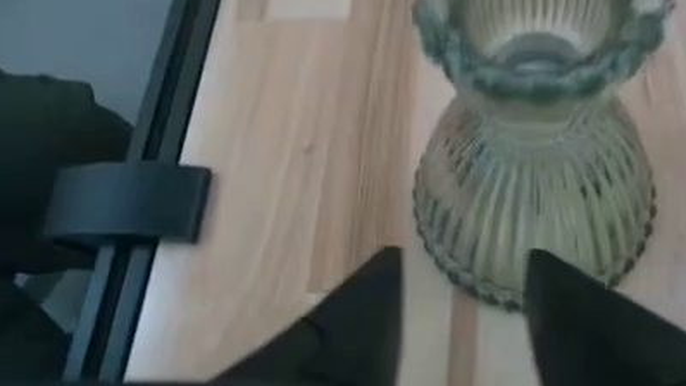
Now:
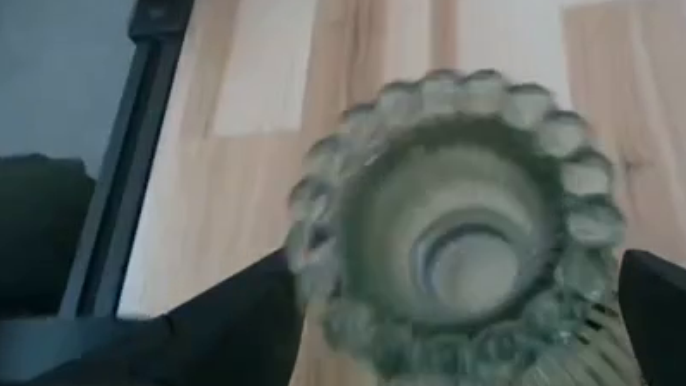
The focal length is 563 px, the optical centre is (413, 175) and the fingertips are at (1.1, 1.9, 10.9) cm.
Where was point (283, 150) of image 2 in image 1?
[332, 38]
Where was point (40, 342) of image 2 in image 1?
[106, 185]
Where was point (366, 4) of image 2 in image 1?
out of view
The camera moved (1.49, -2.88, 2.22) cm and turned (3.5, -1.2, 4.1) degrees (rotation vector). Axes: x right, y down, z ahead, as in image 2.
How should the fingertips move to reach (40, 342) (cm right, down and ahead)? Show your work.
Same point in image 1: (106, 185)
Lens distortion: small
With the camera's turn undone = (106, 185) rotated by (-3.5, 1.2, -4.1) degrees = (123, 241)
Parallax in y = 241 - 342 = -101 px
Pixels from centre = 241 - 175 = 66 px
Depth = (focal length × move down - pixels from centre × move ahead) / parallax = (563 × (-2.88) - 66 × 2.22) / (-101) = (-1621.44 - 146.52) / (-101) = -1767.96 / (-101) = 17.5 cm
Right of the camera = (x - centre x) × depth / focal length = (40 - 413) × 17.5 / 563 = -11.6 cm
Down from the camera = (y - centre y) × depth / focal length = (342 - 175) × 17.5 / 563 = 5.2 cm
Offset = (right, down, depth) - fingertips = (-11.6, 5.2, 17.5) - (1.1, 1.9, 10.9) = (-12.7, 3.3, 6.6) cm
Between the fingers? no
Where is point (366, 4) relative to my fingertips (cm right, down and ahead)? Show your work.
Same point in image 1: out of view, so can't triangulate
Depth ≈ 20.3 cm
Right of the camera = (x - centre x) × depth / focal length = (366 - 413) × 20.3 / 563 = -1.7 cm
Down from the camera = (y - centre y) × depth / focal length = (4 - 175) × 20.3 / 563 = -6.2 cm
Offset = (right, down, depth) - fingertips = (-1.7, -6.2, 20.3) - (1.1, 1.9, 10.9) = (-2.8, -8.1, 9.4) cm
Between the fingers? no
